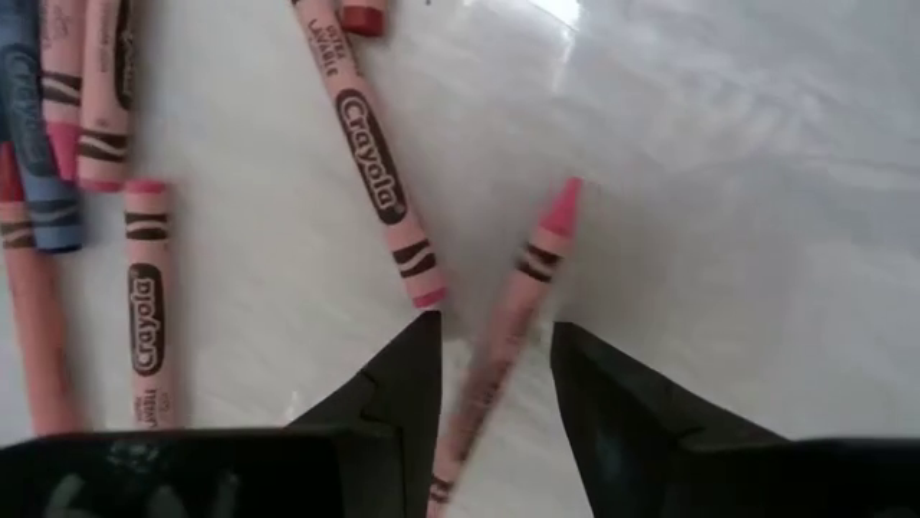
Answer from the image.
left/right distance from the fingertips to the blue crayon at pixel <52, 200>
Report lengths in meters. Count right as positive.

-0.107

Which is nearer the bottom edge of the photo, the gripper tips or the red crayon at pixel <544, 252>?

The gripper tips.

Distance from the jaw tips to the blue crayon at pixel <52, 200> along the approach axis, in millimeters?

10

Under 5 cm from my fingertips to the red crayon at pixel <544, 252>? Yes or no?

Yes.

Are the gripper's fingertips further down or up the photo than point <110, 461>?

Up.

